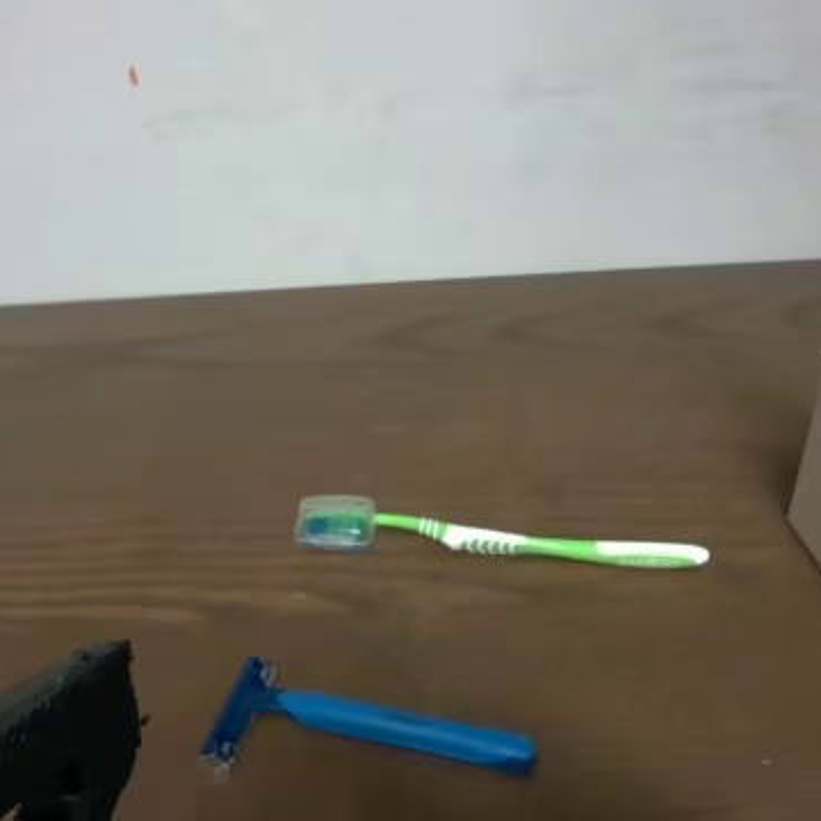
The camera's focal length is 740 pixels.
Question: Do I correct left or right to get aligned with the toothbrush located at [340, 521]?
Answer: Left

